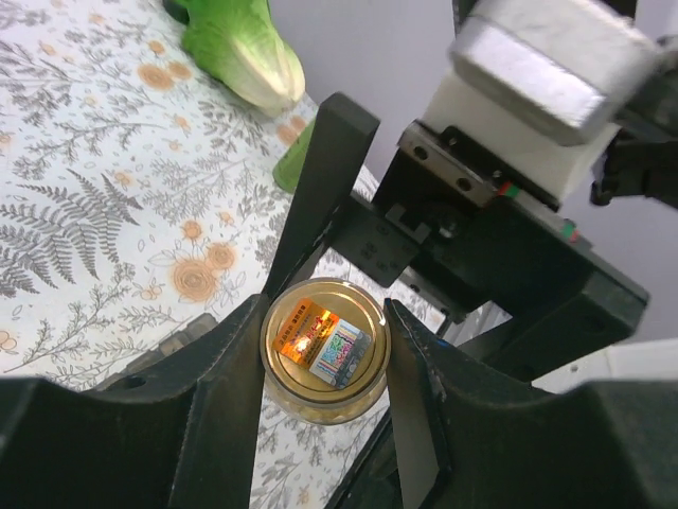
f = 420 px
Input: please estimate depth for pixel (418, 210)
Output: Approximately 18.0 centimetres
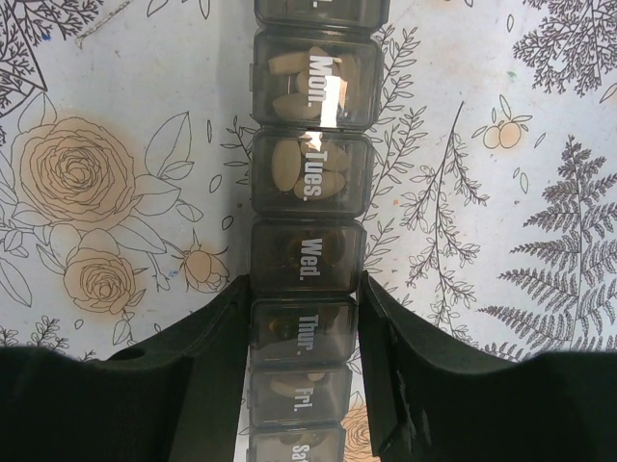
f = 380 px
Input: please estimate depth for pixel (418, 395)
Output: Approximately 6.4 centimetres
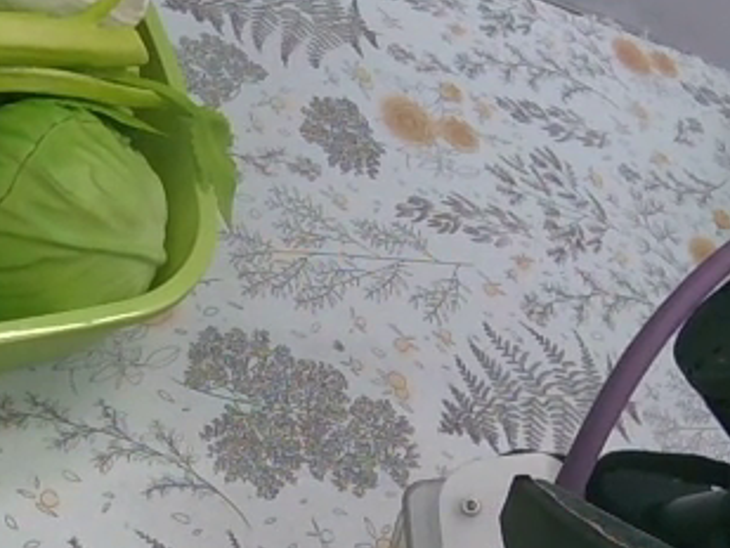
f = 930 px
Input: please estimate depth for pixel (608, 478)
Output: Approximately 31.1 centimetres
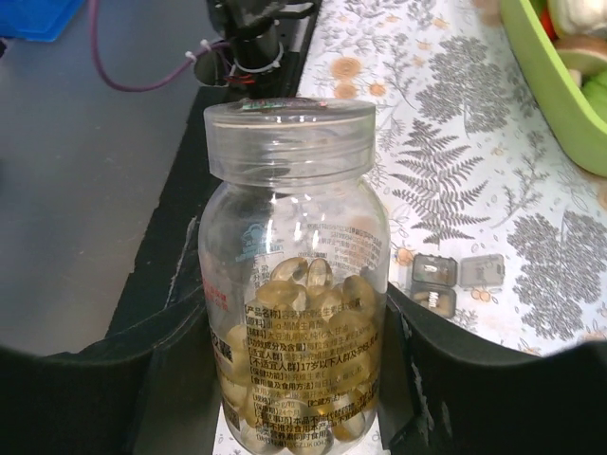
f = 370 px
Input: please estimate depth for pixel (512, 302)
Output: Approximately 33.7 centimetres
